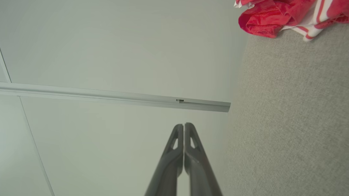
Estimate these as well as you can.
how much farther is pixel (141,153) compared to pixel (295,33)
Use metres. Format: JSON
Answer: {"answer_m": 0.661}
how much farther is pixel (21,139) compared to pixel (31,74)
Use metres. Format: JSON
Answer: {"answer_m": 0.124}
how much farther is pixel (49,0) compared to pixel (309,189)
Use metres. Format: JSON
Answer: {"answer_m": 0.497}
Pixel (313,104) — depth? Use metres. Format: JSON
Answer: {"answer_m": 0.150}
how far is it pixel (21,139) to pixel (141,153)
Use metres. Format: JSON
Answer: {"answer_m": 0.664}
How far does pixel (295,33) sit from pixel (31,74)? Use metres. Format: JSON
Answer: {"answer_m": 0.958}
